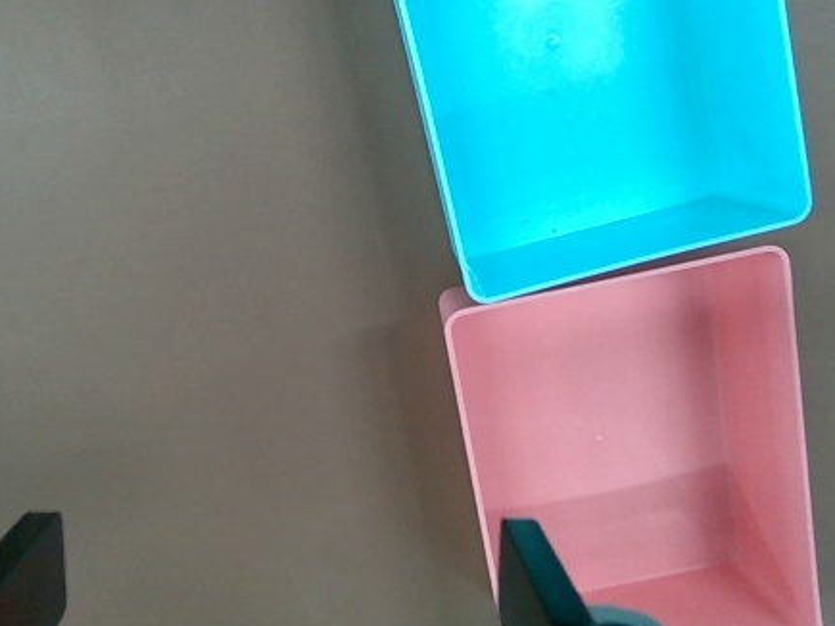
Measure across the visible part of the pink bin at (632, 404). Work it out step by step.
True span ≈ 24.9 cm
Opposite edges: (476, 492), (804, 447)
Apparent span = √((804 - 476)² + (492 - 447)²) = 331 px
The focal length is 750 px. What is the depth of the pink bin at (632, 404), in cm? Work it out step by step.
Depth = focal length × true span / apparent span = 750 × 24.9 / 331 = 56.4 cm
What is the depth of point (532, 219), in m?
0.597
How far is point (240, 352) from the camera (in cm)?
61.2
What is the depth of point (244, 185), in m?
0.587
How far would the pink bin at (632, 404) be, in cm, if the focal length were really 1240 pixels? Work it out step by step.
Depth = focal length × true span / apparent span = 1240 × 24.9 / 331 = 93.3 cm
